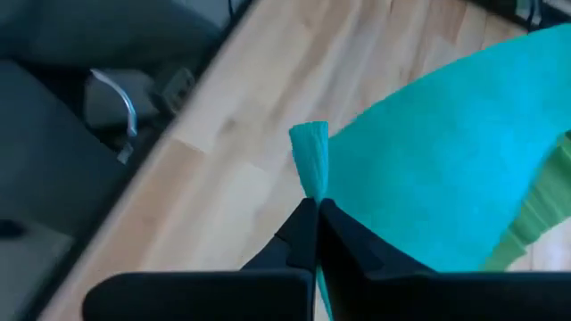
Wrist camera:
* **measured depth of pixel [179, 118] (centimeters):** 34.8
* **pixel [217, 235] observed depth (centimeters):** 31.6
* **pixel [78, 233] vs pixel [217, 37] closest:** pixel [78, 233]
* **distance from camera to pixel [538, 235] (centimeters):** 38.4
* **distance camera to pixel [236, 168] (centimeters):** 34.3
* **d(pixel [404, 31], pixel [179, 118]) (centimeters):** 37.3
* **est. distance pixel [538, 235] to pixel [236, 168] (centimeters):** 40.9
